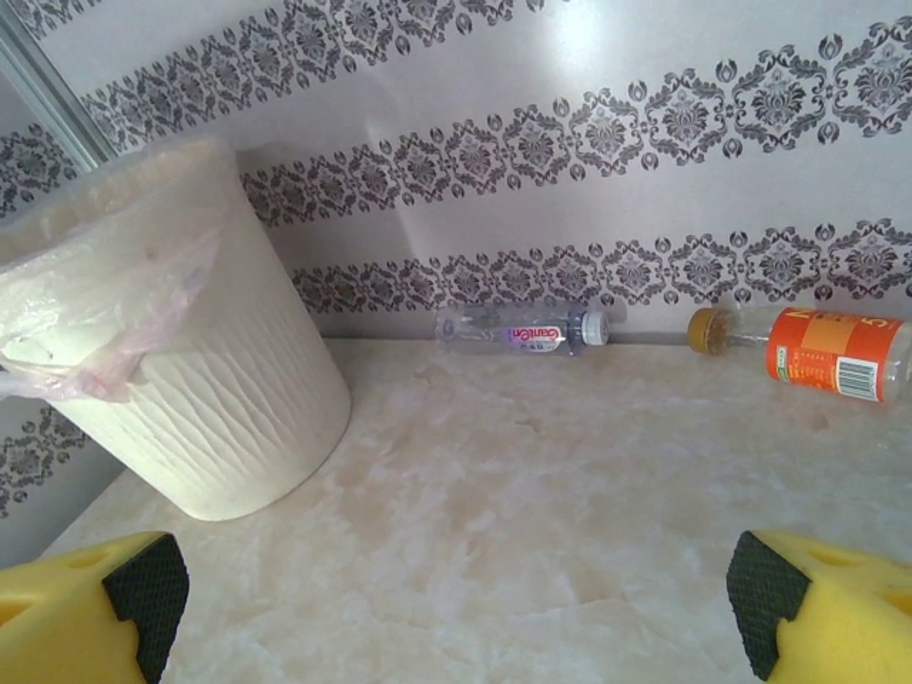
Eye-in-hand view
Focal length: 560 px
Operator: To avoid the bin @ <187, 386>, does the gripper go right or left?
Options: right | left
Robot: right
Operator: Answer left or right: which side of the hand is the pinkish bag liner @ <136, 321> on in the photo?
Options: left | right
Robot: left
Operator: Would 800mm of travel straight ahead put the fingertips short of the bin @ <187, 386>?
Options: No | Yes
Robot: No
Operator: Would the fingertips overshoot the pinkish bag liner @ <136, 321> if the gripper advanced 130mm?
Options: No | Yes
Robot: No
